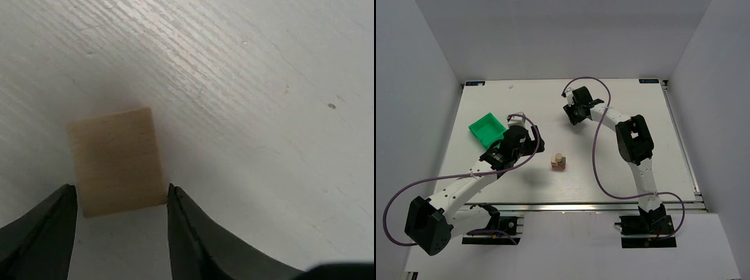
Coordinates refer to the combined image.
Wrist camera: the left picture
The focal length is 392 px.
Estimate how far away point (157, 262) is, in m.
0.162
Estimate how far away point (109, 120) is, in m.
0.145
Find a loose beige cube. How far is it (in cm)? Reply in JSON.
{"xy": [116, 159], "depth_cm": 14.6}
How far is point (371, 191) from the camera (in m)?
0.160
